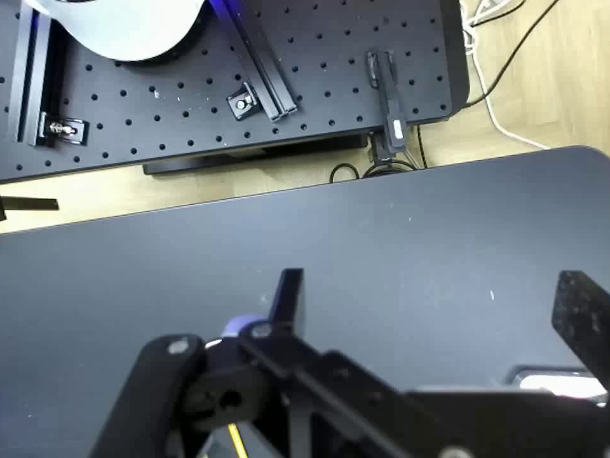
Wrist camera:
Work out how far the spot at (501,341) is from the spot at (468,225). (Unit: cm) No need to be exact.
15 cm or so.
Check whether the camera can see a short orange-yellow strip.
yep
